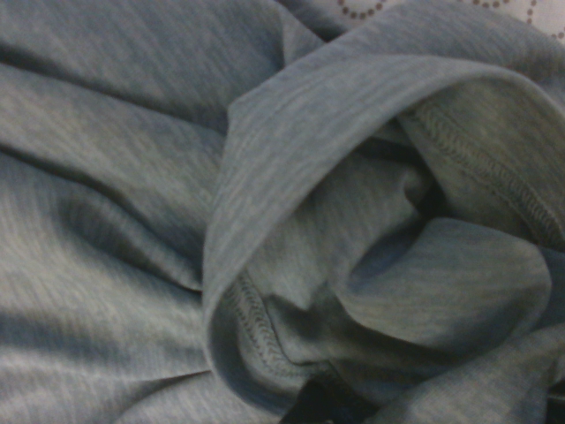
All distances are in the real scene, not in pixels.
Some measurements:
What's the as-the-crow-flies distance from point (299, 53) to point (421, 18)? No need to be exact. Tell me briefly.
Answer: Looks like 1 inch.
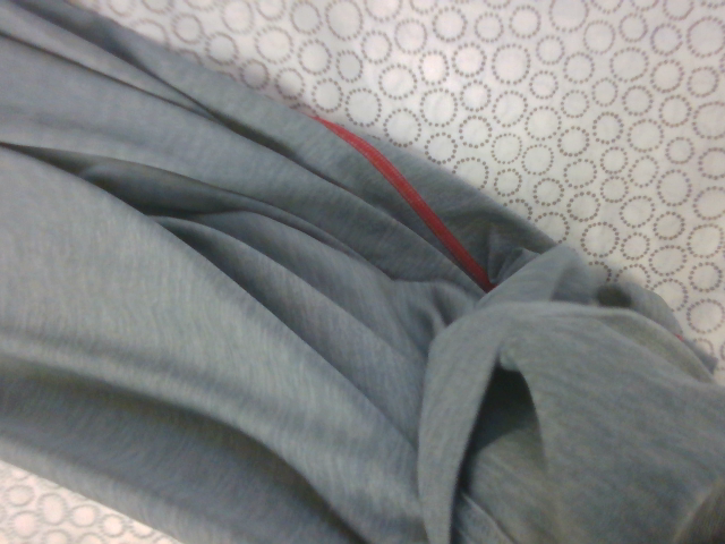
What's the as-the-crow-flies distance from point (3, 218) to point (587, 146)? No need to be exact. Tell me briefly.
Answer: Looks like 10 inches.
